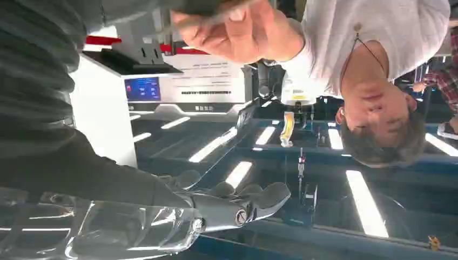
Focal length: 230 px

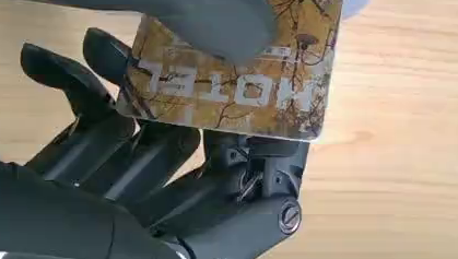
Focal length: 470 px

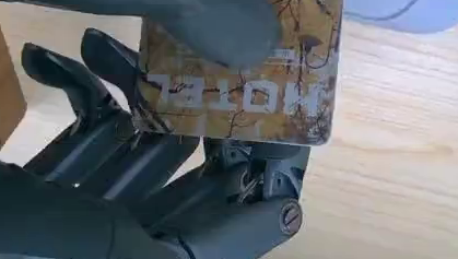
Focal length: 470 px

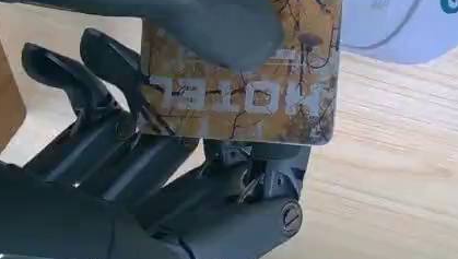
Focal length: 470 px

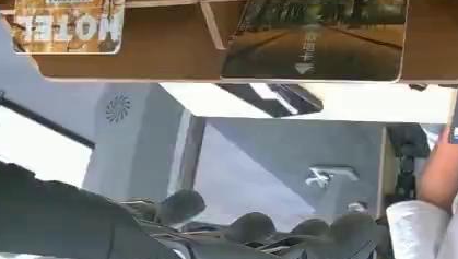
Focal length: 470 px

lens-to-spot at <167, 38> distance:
200 millimeters
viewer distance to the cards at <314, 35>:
140 millimeters
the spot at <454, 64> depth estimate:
149 millimeters
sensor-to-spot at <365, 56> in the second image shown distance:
262 millimeters
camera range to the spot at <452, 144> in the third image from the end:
232 millimeters
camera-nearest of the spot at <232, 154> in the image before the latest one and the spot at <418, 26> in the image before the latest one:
the spot at <232, 154> in the image before the latest one
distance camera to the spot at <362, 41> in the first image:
588 millimeters
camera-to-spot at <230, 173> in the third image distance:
133 millimeters
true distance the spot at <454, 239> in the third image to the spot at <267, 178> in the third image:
210 millimeters
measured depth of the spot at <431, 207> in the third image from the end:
270 millimeters
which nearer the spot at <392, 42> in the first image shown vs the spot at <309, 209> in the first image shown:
the spot at <392, 42> in the first image shown
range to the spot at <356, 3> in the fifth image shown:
143 millimeters
